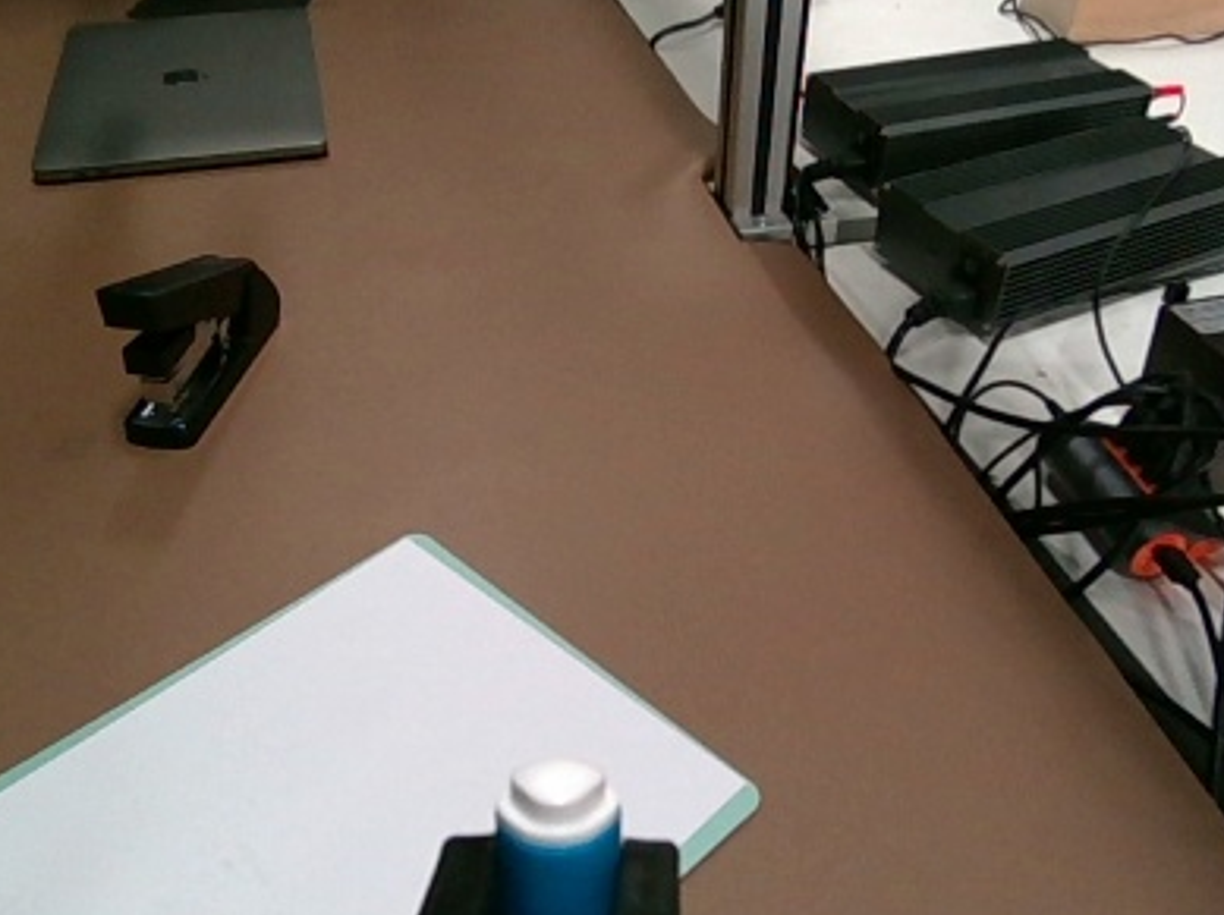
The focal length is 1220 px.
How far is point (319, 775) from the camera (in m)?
0.48
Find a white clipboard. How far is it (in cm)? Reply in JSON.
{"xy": [237, 831], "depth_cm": 46.1}
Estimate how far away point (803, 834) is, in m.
0.47
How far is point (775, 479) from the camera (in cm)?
63.5
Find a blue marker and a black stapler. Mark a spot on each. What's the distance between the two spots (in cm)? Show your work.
Blue marker: pixel (558, 815), depth ≈ 14.3 cm
Black stapler: pixel (202, 316), depth ≈ 65.1 cm
Gap across the image ≈ 26.0 cm
Depth gap = 65.1 - 14.3 = 50.8 cm
Distance = sqrt(gap across the image^2 + depth gap^2) = sqrt(26.0^2 + 50.8^2) = 57.1 cm
